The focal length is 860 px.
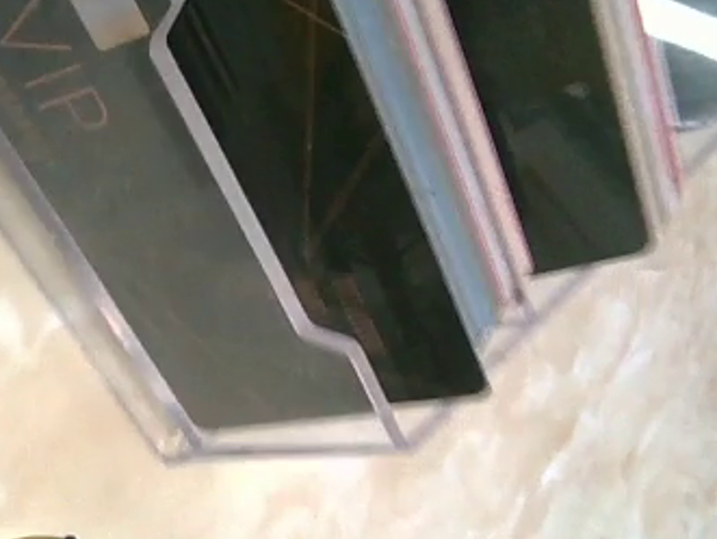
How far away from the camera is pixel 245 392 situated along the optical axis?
0.142 meters

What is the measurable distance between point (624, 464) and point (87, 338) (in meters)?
0.223

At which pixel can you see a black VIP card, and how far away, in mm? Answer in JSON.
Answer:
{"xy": [180, 200], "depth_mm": 120}

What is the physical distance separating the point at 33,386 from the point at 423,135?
0.248 ft

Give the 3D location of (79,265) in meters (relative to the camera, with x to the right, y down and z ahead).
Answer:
(-0.046, -0.001, 0.136)

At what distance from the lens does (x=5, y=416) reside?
0.133 meters

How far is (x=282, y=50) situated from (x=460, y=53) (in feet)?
0.094

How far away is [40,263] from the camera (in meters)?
0.134

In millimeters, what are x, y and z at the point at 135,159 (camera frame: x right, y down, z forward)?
(-31, -16, 118)

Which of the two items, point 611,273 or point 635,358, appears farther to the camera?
point 635,358

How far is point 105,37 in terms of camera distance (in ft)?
0.351

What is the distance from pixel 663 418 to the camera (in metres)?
0.328

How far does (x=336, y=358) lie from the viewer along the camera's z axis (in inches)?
5.15

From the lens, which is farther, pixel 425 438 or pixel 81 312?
pixel 425 438

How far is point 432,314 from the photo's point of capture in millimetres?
123

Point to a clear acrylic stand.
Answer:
(137, 395)

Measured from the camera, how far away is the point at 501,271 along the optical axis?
0.133 m

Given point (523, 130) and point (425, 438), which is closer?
point (523, 130)
